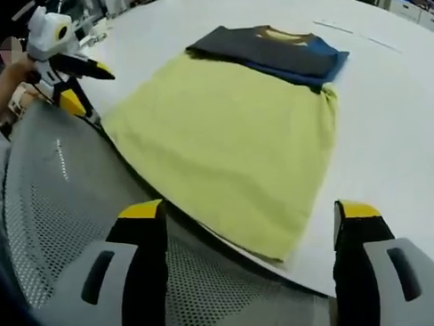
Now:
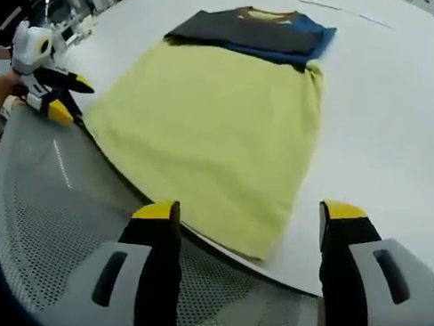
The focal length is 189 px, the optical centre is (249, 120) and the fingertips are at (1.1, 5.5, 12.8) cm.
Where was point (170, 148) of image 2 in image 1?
[193, 156]
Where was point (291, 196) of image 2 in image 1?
[308, 205]
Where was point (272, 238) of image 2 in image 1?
[291, 243]
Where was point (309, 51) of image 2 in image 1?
[324, 74]
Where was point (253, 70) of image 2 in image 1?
[271, 89]
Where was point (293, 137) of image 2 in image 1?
[310, 153]
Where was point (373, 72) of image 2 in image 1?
[382, 95]
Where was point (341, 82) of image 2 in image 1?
[352, 104]
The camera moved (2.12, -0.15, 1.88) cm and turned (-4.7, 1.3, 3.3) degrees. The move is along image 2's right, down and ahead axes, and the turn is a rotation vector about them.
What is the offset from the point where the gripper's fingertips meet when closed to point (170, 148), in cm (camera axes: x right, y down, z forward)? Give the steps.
In image 1: (193, 156)
Lens distortion: too large to triangulate
Estimated depth ~ 20.2 cm
Right of the camera ~ -9.2 cm
Down from the camera ~ 3.2 cm
From the fingertips = (right, down, depth) - fingertips = (-9.2, 3.2, 20.2) - (1.1, 5.5, 12.8) = (-10.3, -2.3, 7.4) cm
Between the fingers? no
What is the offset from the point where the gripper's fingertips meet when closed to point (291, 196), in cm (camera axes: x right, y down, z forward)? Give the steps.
In image 1: (308, 205)
Lens distortion: too large to triangulate
Estimated depth ~ 15.8 cm
Right of the camera ~ 3.7 cm
Down from the camera ~ 6.8 cm
From the fingertips = (right, down, depth) - fingertips = (3.7, 6.8, 15.8) - (1.1, 5.5, 12.8) = (2.6, 1.3, 3.0) cm
Between the fingers? no
